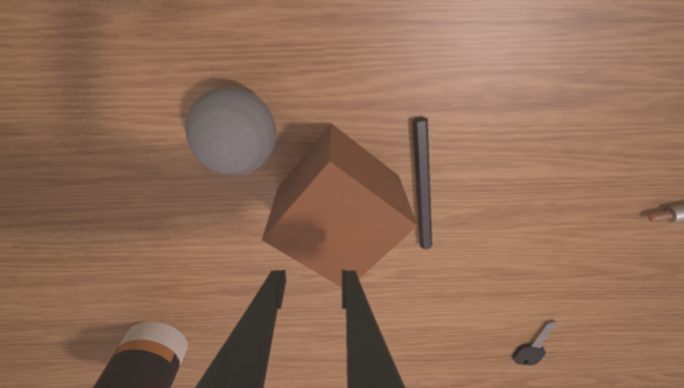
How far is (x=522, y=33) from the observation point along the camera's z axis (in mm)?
158

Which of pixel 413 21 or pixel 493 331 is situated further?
pixel 493 331

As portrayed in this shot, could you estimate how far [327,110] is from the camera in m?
0.174

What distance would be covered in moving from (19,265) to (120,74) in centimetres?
15.5

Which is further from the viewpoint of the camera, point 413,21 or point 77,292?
point 77,292

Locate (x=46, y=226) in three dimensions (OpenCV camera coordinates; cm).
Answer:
(-17.7, 2.0, 20.5)

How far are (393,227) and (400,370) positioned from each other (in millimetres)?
185

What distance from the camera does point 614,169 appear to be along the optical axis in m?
0.193

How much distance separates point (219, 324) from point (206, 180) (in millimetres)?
119

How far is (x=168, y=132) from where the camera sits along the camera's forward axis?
17.8 cm

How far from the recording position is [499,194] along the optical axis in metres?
0.200

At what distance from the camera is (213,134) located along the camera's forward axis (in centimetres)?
13.8

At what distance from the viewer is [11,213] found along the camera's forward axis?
20.0cm

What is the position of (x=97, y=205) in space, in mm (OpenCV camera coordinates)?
(-142, 7, 199)

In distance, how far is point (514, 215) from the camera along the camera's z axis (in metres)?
0.207

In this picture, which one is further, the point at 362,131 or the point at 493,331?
the point at 493,331

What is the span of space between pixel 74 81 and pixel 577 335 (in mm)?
363
